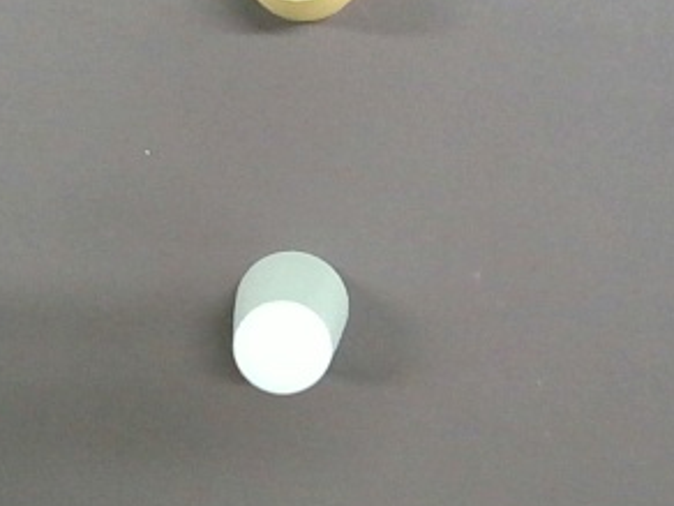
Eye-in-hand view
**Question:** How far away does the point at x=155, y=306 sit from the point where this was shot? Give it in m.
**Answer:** 0.594 meters

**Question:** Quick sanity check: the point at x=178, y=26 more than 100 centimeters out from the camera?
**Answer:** No

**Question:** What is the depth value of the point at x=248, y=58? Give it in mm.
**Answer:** 556 millimeters

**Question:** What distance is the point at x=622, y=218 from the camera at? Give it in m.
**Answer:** 0.577 meters

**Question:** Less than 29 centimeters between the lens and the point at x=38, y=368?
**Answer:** No

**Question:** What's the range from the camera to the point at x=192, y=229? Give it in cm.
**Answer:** 58.1 centimeters

